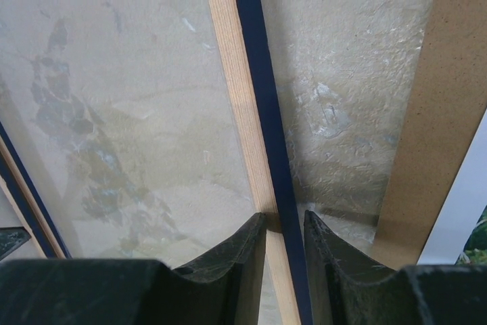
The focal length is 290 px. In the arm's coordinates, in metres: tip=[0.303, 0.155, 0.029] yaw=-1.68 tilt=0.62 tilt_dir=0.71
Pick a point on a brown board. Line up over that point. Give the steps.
Brown board: at (473, 27)
Spot straight below the gripper: (285, 215)
Error right in the image ≈ 0.065 m
Error up in the image ≈ 0.087 m
Image right, in the arm's axes = (cos(yaw), sin(yaw)) = (cos(-1.68), sin(-1.68)) = (-0.109, -0.994)
Image up, in the arm's axes = (-sin(yaw), cos(yaw)) = (0.994, -0.109)
Move = error right * image right + error up * image up = 0.065 * (-0.109, -0.994) + 0.087 * (0.994, -0.109) = (0.079, -0.074) m
Goal = tip + move = (0.303, 0.155) + (0.079, -0.074) = (0.382, 0.081) m
Distance to move = sqrt(0.079^2 + (-0.074)^2) = 0.108 m
Lined up before the move (within 0.02 m)? 0.108 >= 0.02, so no
